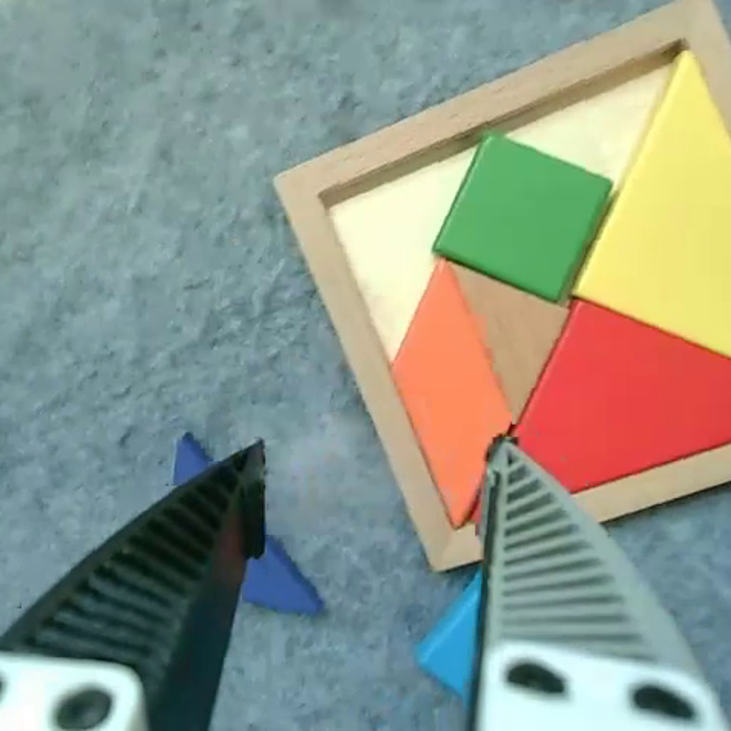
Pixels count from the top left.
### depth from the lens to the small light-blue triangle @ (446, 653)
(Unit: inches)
7.5 inches.

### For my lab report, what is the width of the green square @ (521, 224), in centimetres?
3.5 centimetres.

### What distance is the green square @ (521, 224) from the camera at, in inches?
7.1 inches.

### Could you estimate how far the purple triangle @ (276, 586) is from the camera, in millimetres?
198 millimetres.

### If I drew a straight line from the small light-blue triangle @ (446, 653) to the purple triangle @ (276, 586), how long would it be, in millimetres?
50 millimetres.

